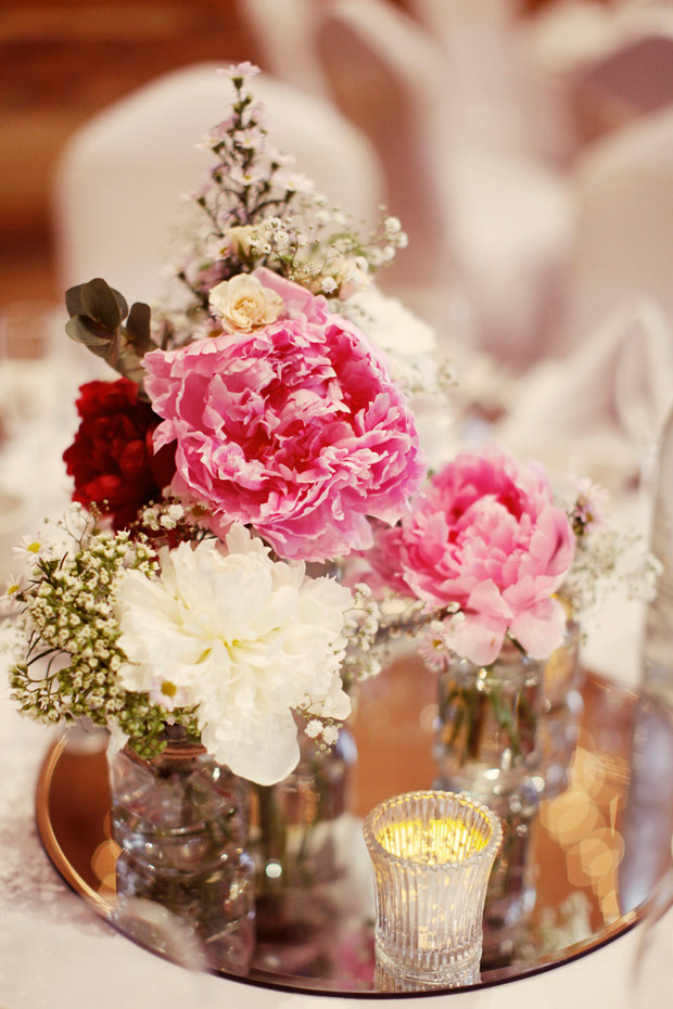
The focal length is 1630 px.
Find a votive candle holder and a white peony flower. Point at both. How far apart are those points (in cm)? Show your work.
Votive candle holder: at (431, 884), depth: about 63.6 cm
White peony flower: at (236, 647), depth: about 61.0 cm
Gap in the image plane: about 12.1 cm
Depth gap = 63.6 - 61.0 = 2.6 cm
Total distance = sqrt(gap in the image plane^2 + depth gap^2) = sqrt(12.1^2 + 2.6^2) = 12.4 cm
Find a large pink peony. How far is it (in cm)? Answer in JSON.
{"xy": [288, 429], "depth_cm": 62.0}
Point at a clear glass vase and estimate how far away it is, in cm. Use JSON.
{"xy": [187, 848], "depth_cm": 69.5}
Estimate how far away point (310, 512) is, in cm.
61.8
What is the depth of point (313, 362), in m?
0.616
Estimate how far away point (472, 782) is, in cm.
74.9
